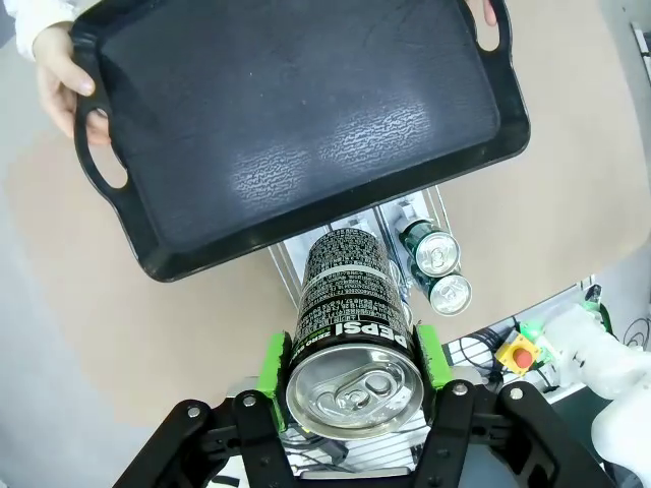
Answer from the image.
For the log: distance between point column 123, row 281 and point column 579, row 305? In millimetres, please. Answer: about 950 millimetres
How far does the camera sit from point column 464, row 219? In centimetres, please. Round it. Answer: about 53 centimetres
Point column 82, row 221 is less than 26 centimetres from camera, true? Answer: no
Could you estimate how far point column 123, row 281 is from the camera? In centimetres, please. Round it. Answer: about 55 centimetres
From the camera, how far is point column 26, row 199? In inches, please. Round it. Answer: about 20 inches
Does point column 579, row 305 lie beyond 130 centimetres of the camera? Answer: no
